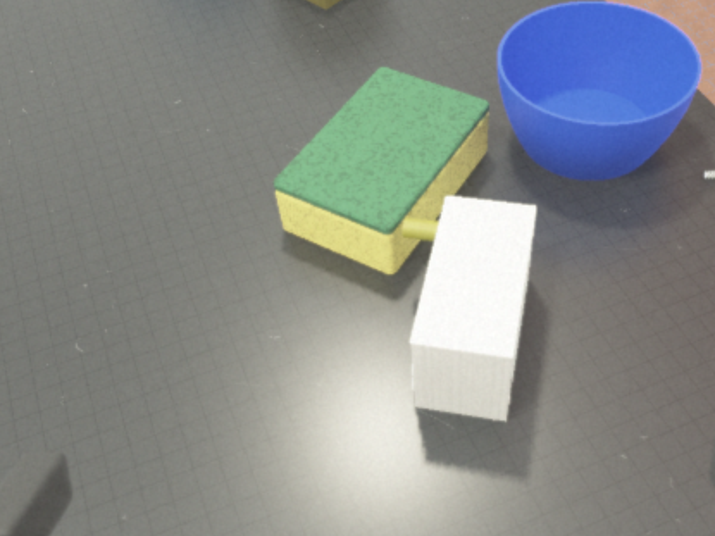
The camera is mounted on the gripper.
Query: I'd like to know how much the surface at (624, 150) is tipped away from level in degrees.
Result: 75°.
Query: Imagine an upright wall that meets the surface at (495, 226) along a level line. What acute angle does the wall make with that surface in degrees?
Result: 90°.
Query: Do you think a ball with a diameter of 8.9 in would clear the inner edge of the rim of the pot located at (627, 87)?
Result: Nope.
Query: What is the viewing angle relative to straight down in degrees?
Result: 40°.
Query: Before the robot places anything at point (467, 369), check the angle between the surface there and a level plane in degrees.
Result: 90°.
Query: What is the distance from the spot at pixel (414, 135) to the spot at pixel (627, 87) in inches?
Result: 6.0 in.
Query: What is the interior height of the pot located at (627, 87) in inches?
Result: 2.0 in.
